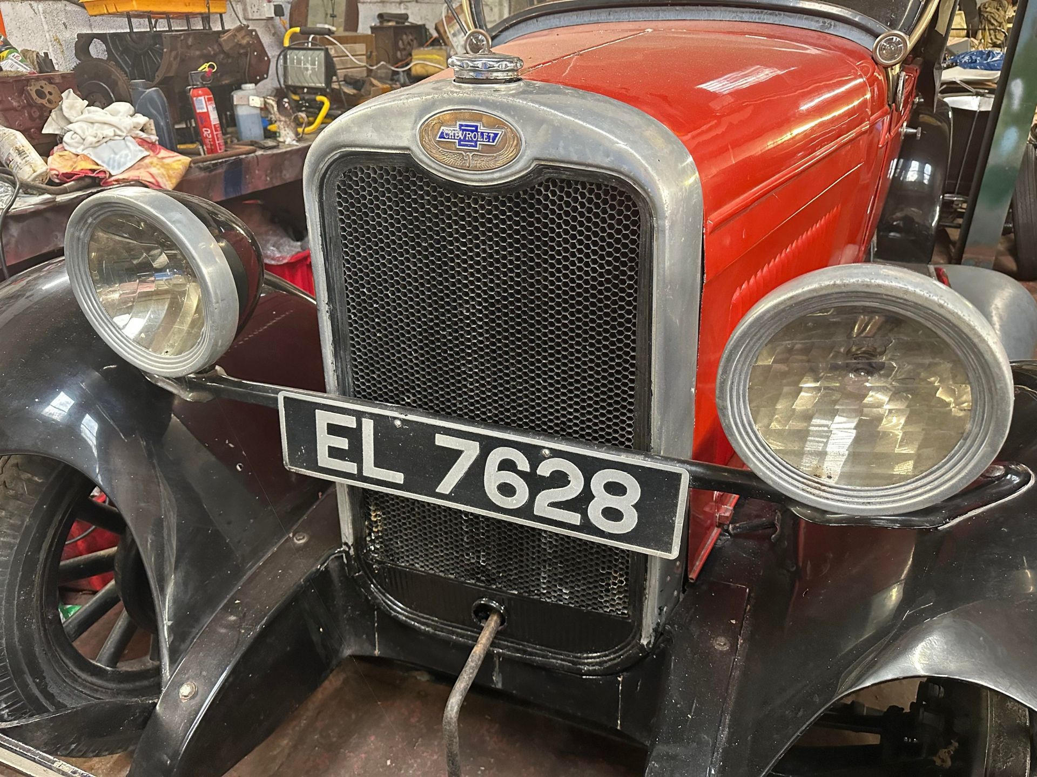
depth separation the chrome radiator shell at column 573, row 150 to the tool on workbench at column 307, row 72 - 2.45 m
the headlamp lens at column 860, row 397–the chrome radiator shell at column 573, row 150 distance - 0.39 m
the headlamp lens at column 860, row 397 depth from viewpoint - 1.19 m
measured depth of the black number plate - 1.37 m
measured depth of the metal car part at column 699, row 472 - 1.30 m
